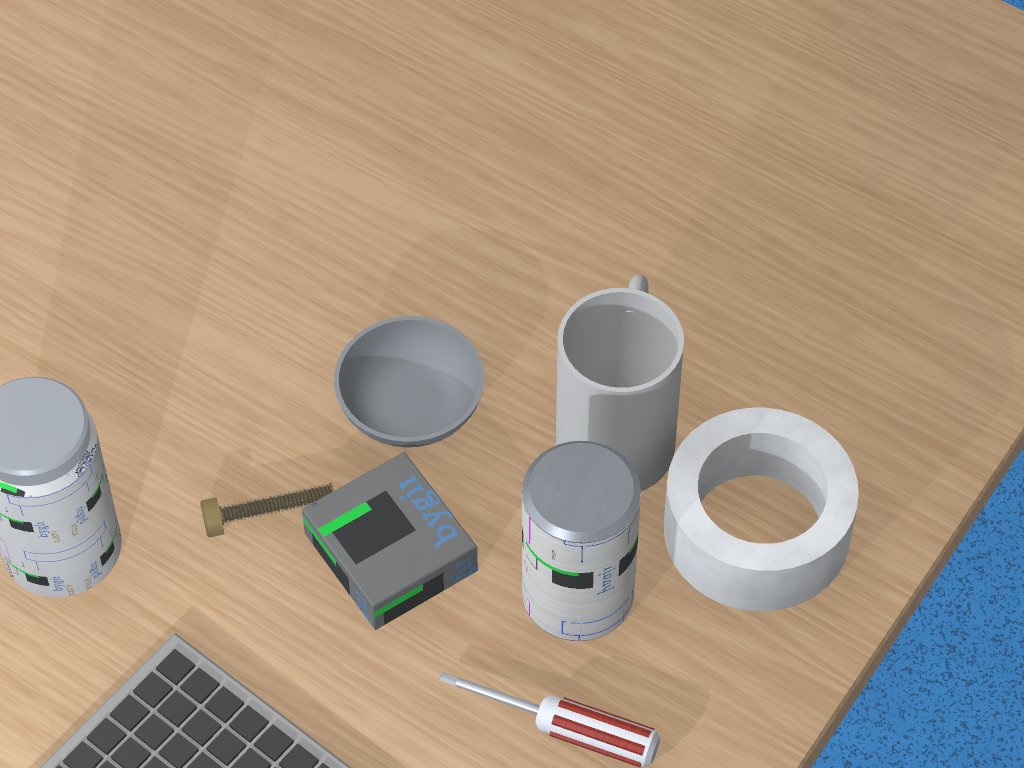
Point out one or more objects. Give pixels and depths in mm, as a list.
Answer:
- screwdriver (580, 724): 1588 mm
- mug (621, 357): 1696 mm

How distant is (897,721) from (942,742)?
0.147 feet

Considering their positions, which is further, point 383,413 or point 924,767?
point 924,767

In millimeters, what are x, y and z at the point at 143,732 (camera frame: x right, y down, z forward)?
(-209, 197, 1592)

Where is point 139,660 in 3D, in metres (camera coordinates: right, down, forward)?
(-0.217, 0.161, 1.636)

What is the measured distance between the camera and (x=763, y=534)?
1.68 meters

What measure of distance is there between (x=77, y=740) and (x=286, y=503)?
0.19m

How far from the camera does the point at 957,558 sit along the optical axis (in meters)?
2.66

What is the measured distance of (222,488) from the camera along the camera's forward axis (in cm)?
170.1

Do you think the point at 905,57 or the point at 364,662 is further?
the point at 905,57

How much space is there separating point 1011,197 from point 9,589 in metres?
0.68

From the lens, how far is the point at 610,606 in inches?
63.51

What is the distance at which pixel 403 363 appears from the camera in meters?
1.74

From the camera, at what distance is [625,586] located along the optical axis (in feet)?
5.28

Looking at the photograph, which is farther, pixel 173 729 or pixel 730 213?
pixel 730 213

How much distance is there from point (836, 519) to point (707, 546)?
7.8cm

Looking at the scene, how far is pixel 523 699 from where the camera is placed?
5.319 feet

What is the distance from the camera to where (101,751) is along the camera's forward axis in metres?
1.59
